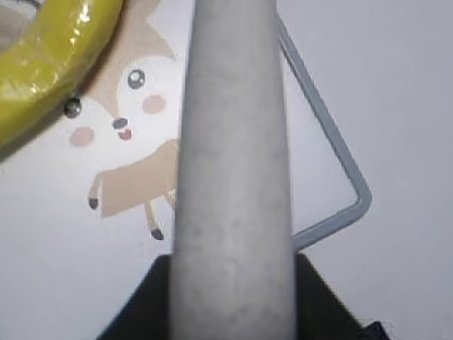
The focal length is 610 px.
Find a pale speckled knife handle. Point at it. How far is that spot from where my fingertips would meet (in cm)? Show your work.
Where the fingertips would meet: at (232, 304), depth ≈ 12.1 cm
Pale speckled knife handle: at (232, 286), depth ≈ 8.6 cm
Ahead = object depth − fingertip depth = 8.6 − 12.1 = -3.5 cm
Right of the fingertips ≈ 0.0 cm
Down from the fingertips ≈ -1.0 cm
Total distance = √(ahead² + right² + down²) = √((-3.5)² + 0.0² + (-1.0)²) = 3.6 cm
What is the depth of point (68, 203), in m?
0.335
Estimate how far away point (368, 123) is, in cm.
35.4
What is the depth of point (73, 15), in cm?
31.3
